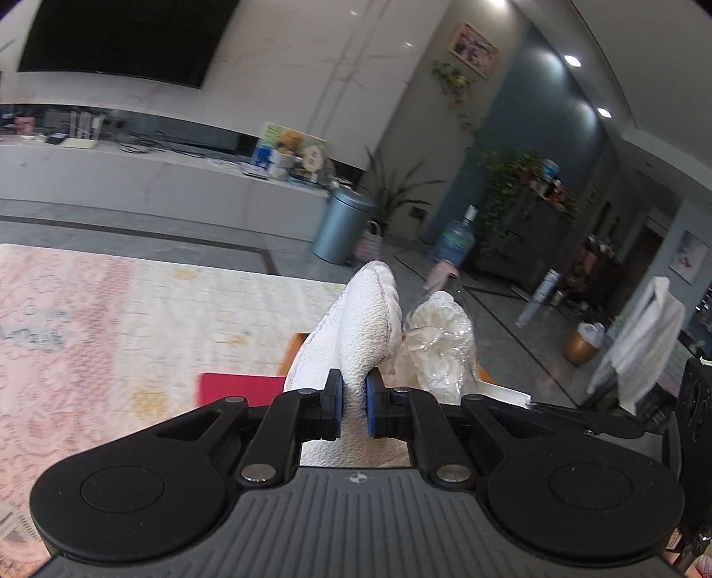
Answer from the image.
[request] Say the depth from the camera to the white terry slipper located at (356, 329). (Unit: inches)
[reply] approx. 5.6 inches
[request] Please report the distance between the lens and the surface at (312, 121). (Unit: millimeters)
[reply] approx. 1798 millimeters
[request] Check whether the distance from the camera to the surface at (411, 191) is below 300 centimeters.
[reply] yes
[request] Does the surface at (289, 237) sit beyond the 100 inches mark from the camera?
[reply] no
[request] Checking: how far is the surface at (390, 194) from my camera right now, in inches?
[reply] approx. 86.3 inches
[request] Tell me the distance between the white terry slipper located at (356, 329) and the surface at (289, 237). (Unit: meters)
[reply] approx. 1.876 meters
